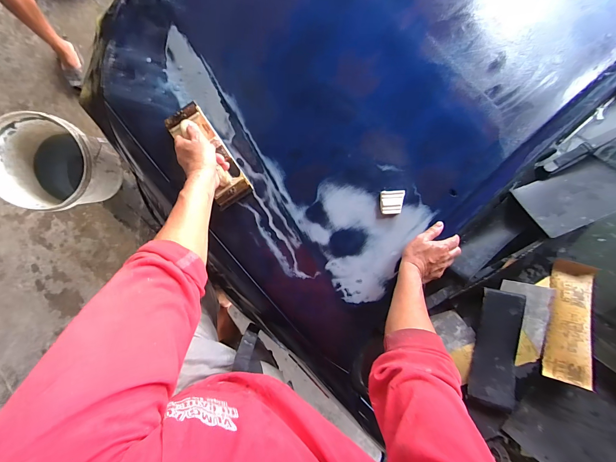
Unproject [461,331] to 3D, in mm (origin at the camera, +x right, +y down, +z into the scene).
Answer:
(353, 231, 641)

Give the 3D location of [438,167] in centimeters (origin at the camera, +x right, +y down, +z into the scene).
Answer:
(29.8, -14.5, 64.2)

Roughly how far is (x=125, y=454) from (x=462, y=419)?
0.341 m

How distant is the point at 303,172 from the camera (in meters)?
0.618

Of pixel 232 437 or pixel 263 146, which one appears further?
pixel 263 146

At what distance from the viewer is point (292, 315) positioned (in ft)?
2.322

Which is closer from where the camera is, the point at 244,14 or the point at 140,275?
the point at 140,275

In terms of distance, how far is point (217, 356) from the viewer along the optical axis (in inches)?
24.64

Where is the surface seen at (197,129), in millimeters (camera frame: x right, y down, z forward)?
(-209, -191, 529)

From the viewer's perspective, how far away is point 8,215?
164.3cm

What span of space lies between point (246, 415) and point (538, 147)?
85.8cm

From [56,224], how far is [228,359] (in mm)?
1801

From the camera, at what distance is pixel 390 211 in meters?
0.626

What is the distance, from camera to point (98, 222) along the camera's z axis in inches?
69.80

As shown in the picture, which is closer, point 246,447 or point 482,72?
point 246,447

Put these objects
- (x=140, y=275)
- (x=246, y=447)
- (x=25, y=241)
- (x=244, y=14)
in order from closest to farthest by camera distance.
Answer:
(x=246, y=447)
(x=140, y=275)
(x=244, y=14)
(x=25, y=241)

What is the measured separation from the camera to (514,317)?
23.85 inches

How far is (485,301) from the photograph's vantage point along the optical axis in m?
0.631

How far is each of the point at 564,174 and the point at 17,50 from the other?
8.900 feet

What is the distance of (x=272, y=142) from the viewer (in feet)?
2.014

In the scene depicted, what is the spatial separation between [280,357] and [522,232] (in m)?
0.802

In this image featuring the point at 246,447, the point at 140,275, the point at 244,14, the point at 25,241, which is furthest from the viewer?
the point at 25,241

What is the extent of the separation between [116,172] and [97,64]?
619mm
